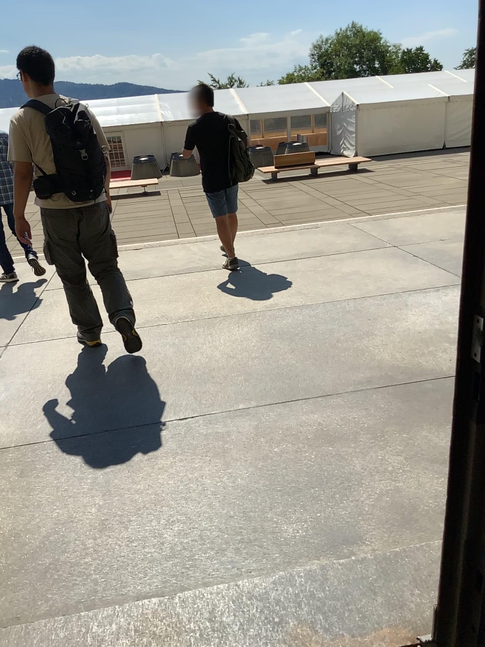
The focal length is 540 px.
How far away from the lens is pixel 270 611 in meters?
1.58

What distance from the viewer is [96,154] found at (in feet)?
9.85

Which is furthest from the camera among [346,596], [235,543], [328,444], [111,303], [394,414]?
[111,303]

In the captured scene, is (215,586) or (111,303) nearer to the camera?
(215,586)

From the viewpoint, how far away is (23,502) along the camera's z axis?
7.06ft

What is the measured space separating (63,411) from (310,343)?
1.53m

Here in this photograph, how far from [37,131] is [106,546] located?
89.3 inches

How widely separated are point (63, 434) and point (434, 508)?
172cm

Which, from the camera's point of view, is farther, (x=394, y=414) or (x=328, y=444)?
(x=394, y=414)

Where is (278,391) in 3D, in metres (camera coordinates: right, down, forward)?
(0.19, 0.40, 2.85)

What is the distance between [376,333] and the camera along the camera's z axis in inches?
136

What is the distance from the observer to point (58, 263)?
11.0 ft

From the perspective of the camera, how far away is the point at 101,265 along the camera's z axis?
11.1 feet

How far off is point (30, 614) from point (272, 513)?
0.85 meters

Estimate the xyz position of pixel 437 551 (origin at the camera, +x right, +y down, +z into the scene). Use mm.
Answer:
(626, 750, 1714)

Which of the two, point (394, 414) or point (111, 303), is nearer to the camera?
point (394, 414)

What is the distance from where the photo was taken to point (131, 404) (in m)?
2.84

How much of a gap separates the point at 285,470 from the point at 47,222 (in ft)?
6.81

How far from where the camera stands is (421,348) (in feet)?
10.3

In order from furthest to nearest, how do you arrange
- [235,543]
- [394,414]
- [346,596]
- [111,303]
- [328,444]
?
[111,303] → [394,414] → [328,444] → [235,543] → [346,596]

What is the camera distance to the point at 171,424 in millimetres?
2613

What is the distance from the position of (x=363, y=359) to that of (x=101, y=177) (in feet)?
6.03

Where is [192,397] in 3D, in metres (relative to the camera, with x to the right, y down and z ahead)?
(-0.27, 0.43, 2.89)
